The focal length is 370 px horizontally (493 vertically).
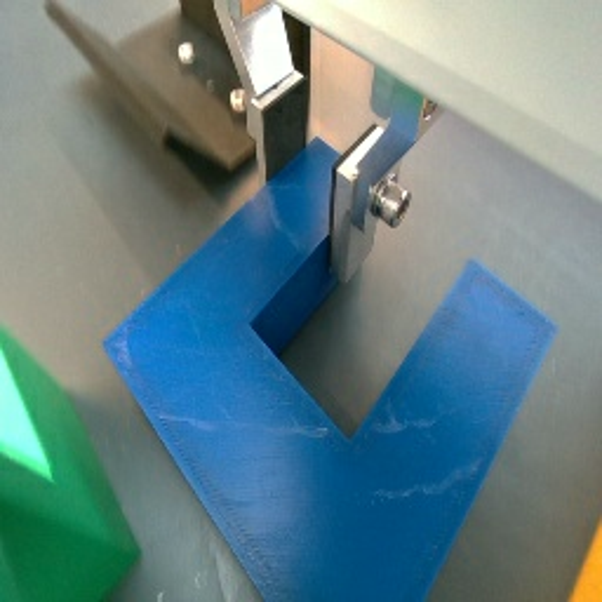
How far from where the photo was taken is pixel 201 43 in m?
0.23

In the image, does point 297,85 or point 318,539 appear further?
point 297,85

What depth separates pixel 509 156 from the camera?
19.3 centimetres

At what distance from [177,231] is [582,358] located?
17.8 centimetres

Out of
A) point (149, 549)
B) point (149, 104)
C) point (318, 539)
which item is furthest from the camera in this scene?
point (149, 104)

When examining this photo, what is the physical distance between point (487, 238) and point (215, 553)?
0.498 feet

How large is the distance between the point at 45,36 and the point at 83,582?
0.902 feet

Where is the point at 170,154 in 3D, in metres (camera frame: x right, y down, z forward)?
(-0.067, -0.060, 0.198)

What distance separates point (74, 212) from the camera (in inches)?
7.16

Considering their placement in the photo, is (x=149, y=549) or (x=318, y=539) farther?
(x=149, y=549)

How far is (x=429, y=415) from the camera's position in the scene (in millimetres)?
108

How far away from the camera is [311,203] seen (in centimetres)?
14.6

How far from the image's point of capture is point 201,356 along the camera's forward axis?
119 mm

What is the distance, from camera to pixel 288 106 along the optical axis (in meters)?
0.14

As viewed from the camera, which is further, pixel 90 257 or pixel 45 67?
pixel 45 67

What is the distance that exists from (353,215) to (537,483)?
0.09 metres

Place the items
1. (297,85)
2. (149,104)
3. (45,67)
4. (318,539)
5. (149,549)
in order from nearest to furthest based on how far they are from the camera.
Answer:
(318,539) → (149,549) → (297,85) → (149,104) → (45,67)

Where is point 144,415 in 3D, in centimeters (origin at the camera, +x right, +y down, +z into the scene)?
(-5.6, 3.2, 13.8)

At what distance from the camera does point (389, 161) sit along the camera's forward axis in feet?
0.40

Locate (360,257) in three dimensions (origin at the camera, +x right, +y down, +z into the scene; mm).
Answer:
(26, -13, 145)

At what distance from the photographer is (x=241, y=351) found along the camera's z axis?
4.71 inches

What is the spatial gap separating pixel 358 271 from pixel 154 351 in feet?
0.29

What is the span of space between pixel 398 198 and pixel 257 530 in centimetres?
8.7
